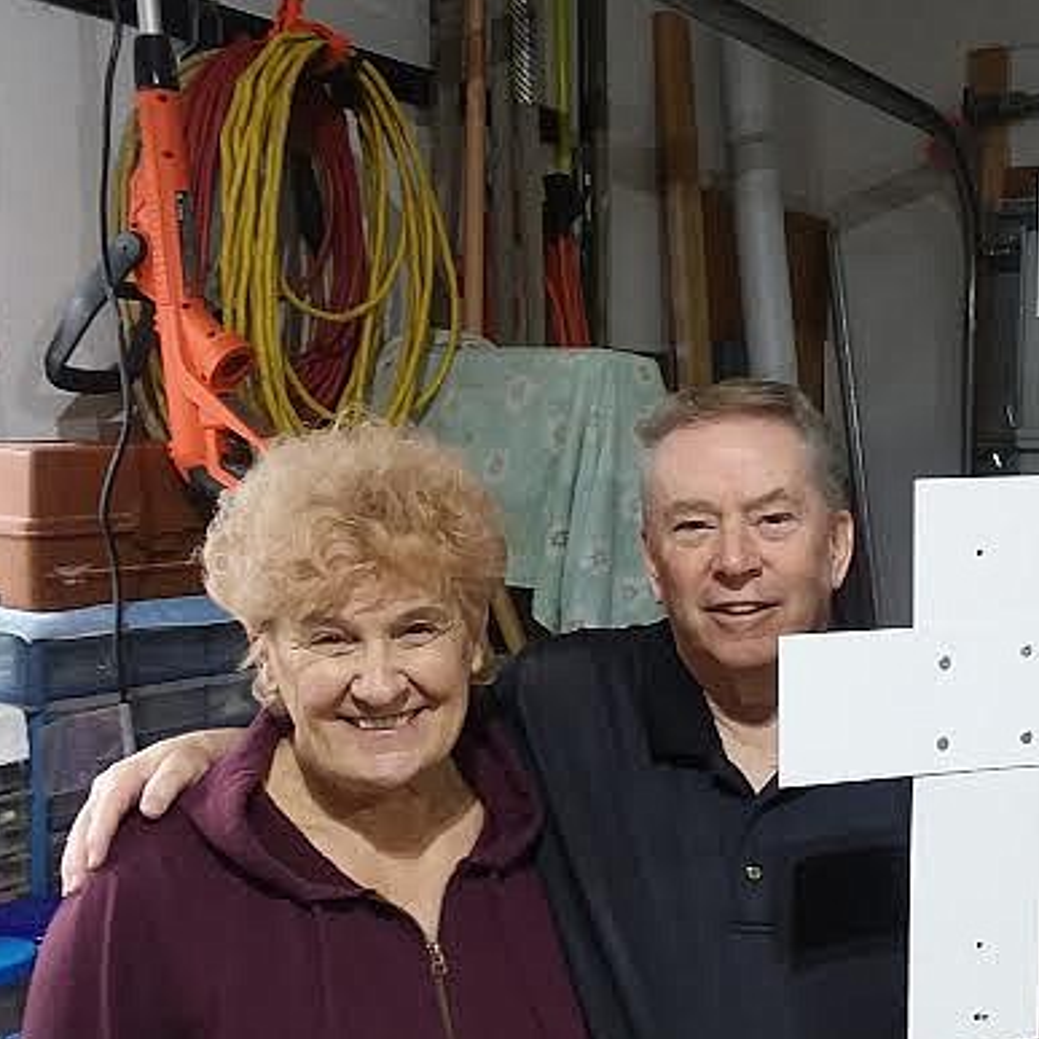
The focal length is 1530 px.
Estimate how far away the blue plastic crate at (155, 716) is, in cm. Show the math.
Opposite edges: (30, 803), (246, 675)
Real size ≈ 26.3 cm
Size in pixels = √((246 − 30)² + (803 − 675)²) = 251 px
Distance = focal length × real size / size in pixels = 1530 × 26.3 / 251 = 160.3 cm
